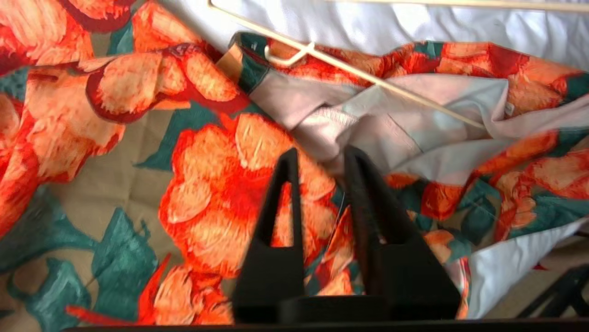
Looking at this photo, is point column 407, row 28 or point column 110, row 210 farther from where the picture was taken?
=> Point column 407, row 28.
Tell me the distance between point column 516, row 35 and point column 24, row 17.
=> 416 mm.
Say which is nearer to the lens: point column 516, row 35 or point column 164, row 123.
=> Point column 164, row 123.
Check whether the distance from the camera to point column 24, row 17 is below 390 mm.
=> Yes.
